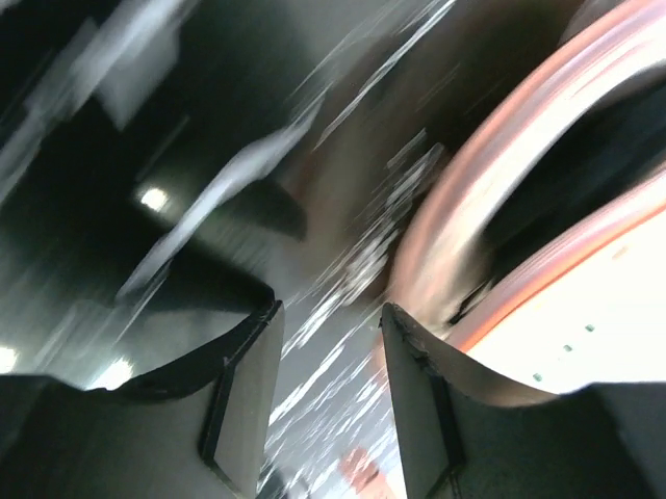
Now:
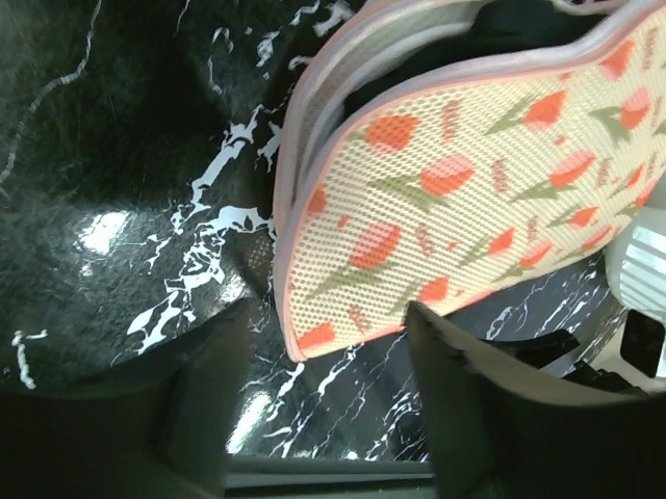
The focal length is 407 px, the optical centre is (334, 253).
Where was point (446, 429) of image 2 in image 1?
on the gripper
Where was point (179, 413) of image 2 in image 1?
on the gripper
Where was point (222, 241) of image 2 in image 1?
out of view
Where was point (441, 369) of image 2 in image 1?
on the gripper
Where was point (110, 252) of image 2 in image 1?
out of view
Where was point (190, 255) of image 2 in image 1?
out of view
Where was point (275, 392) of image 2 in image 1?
out of view
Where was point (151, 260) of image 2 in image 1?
out of view
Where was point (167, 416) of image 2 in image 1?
on the gripper
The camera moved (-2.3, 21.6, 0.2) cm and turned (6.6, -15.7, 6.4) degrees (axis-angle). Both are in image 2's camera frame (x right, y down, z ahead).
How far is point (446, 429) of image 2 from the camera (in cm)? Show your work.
In image 1: it moves with the camera, so can't triangulate
Depth by eye ≈ 9.2 cm
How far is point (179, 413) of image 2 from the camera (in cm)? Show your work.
In image 1: it moves with the camera, so can't triangulate
Depth by eye ≈ 7.7 cm
